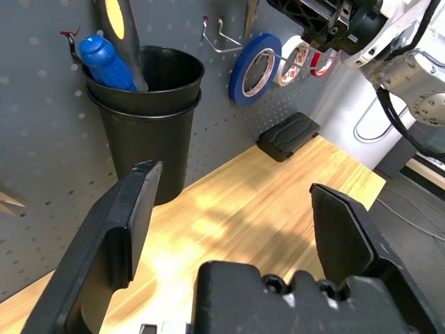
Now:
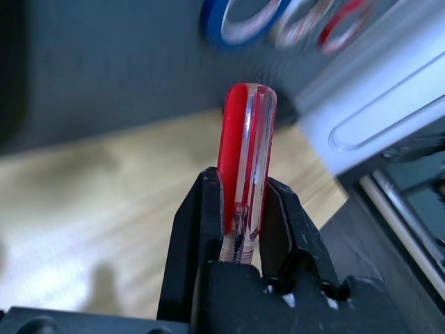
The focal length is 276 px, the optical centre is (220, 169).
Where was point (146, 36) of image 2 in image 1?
[203, 114]
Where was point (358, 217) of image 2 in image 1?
[419, 200]
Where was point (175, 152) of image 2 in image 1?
[235, 185]
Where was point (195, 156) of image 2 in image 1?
[250, 183]
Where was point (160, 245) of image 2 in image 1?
[248, 250]
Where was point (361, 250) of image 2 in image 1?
[435, 232]
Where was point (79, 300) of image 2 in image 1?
hidden
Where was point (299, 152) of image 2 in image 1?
[329, 155]
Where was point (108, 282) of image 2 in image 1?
hidden
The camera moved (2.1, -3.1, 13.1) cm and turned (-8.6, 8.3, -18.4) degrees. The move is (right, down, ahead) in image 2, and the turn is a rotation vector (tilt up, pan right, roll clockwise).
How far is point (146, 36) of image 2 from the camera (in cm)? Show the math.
Match in image 1: (203, 114)
Lens distortion: small
Without the rotation = (203, 114) rotated by (8.6, -8.3, 18.4) degrees = (188, 59)
Parallax in x = 188 − 146 = 42 px
Pixels from centre = 188 − 220 = -32 px
Depth = (focal length × move right − pixels from centre × move ahead) / parallax = (276 × 2.1 − (-32) × 13.1) / 42 = (579.6 − (-419.2)) / 42 = 998.8 / 42 = 23.8 cm
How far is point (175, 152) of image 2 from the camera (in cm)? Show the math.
Match in image 1: (235, 185)
Lens distortion: small
Without the rotation = (235, 185) rotated by (8.6, -8.3, 18.4) degrees = (196, 142)
Parallax in x = 196 − 175 = 21 px
Pixels from centre = 196 − 220 = -24 px
Depth = (focal length × move right − pixels from centre × move ahead) / parallax = (276 × 2.1 − (-24) × 13.1) / 21 = (579.6 − (-314.4)) / 21 = 894 / 21 = 42.6 cm
